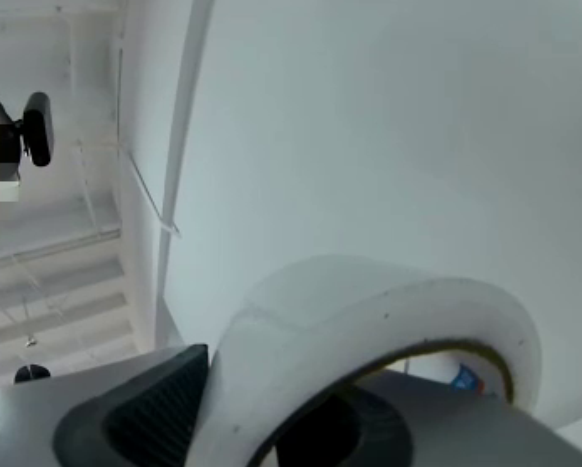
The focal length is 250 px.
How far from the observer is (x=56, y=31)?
1.003m

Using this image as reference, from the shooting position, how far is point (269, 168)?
676 millimetres

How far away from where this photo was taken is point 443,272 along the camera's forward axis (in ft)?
1.374

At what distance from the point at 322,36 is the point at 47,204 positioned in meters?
3.146

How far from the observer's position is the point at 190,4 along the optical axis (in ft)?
2.087

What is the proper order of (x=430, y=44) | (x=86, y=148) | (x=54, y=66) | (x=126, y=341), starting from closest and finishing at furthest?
(x=430, y=44) → (x=54, y=66) → (x=86, y=148) → (x=126, y=341)

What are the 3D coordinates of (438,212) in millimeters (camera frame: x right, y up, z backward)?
(243, 32, -404)

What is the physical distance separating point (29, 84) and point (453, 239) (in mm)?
2599

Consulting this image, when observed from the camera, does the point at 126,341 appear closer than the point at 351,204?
No

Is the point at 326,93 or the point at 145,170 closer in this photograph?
the point at 326,93

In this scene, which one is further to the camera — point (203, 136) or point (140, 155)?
point (140, 155)

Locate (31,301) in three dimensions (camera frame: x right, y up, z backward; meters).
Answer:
(-3.970, -1.147, -2.601)

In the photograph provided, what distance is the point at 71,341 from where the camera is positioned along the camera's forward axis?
3.644 metres

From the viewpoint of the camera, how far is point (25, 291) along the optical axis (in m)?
2.456

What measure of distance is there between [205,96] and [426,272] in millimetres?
864

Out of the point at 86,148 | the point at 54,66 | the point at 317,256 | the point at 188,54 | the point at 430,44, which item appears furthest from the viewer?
the point at 86,148

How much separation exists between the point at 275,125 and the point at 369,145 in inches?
10.35

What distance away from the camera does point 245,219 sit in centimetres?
81.4

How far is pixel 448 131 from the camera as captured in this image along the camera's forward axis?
1.176 feet

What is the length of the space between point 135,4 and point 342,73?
60.13 inches

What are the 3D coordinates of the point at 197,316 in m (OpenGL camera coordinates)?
(-0.550, -0.511, -1.417)

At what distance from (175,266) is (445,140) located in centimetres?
154.9

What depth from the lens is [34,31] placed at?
88.8 cm
